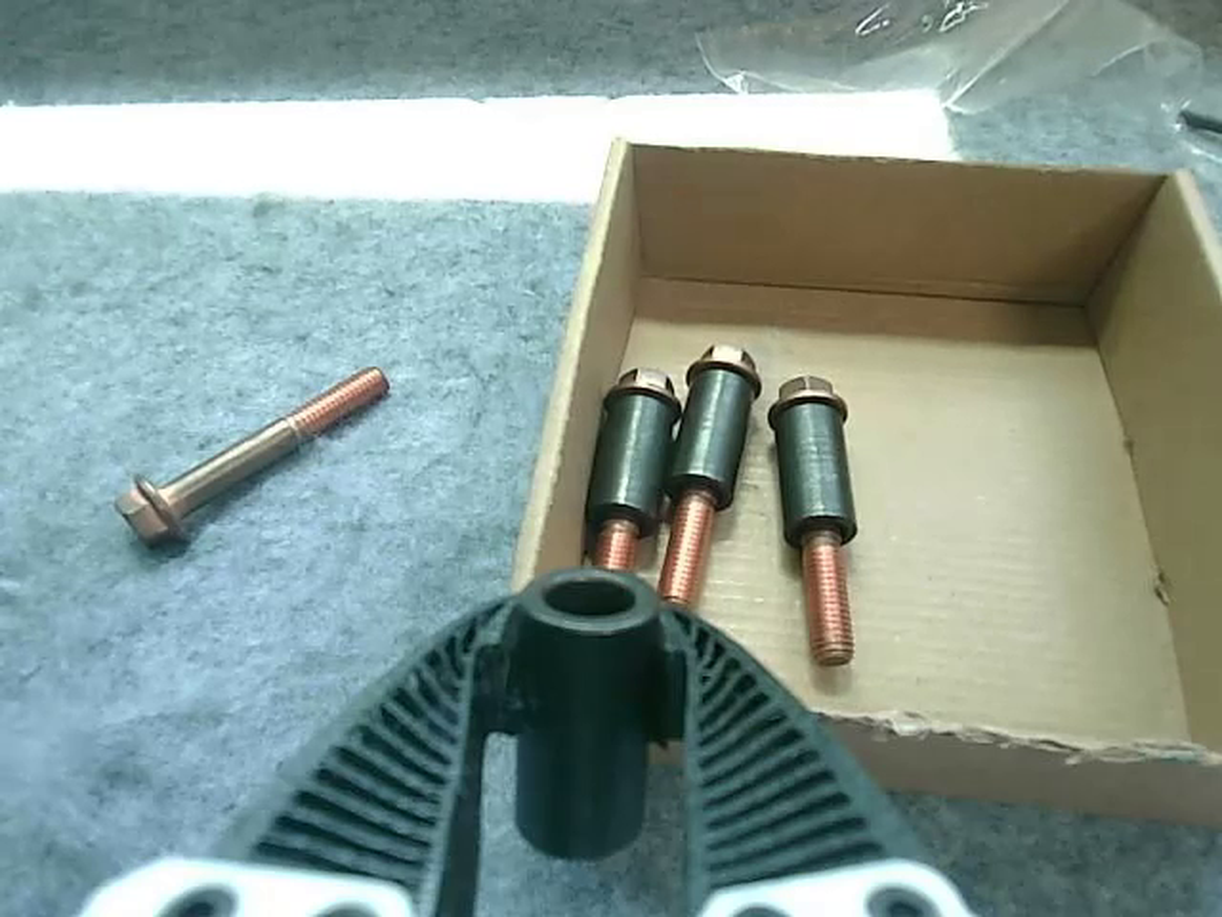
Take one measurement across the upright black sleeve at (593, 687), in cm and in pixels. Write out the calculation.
Real size ≈ 4.0 cm
Opposite edges: (593, 570), (593, 858)
Size in the image = 858 - 570 = 288 px
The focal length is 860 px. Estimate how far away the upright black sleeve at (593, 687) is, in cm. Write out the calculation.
Distance = focal length * real size / size in the image = 860 * 4.0 / 288 = 11.9 cm
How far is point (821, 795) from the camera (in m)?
0.086
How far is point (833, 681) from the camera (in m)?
0.199
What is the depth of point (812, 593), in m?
0.201
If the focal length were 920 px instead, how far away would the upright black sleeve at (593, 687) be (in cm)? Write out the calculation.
Distance = focal length * real size / size in the image = 920 * 4.0 / 288 = 12.8 cm
